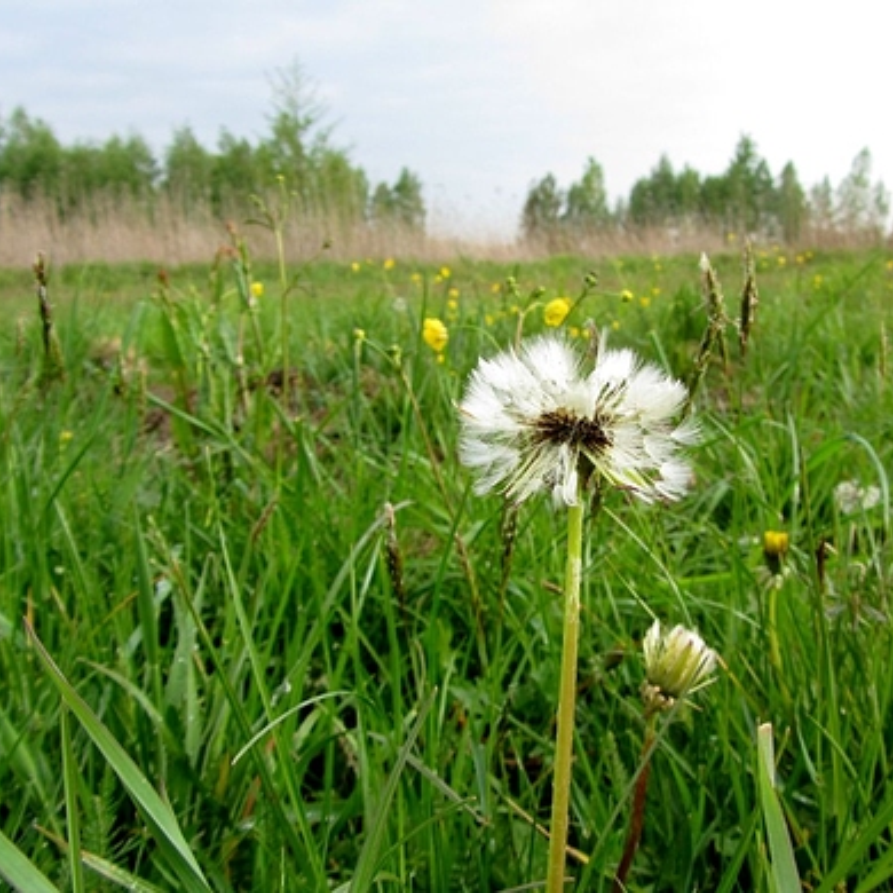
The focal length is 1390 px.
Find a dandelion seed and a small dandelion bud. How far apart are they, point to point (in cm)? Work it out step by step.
Dandelion seed: at (573, 424), depth ≈ 28.8 cm
Small dandelion bud: at (674, 667), depth ≈ 29.0 cm
Difference across the image ≈ 5.5 cm
Depth difference = 29.0 - 28.8 = 0.2 cm
Distance = sqrt(difference across the image^2 + depth difference^2) = sqrt(5.5^2 + 0.2^2) = 5.5 cm
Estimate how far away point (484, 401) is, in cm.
29.9
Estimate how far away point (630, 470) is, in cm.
29.0
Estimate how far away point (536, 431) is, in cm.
29.1
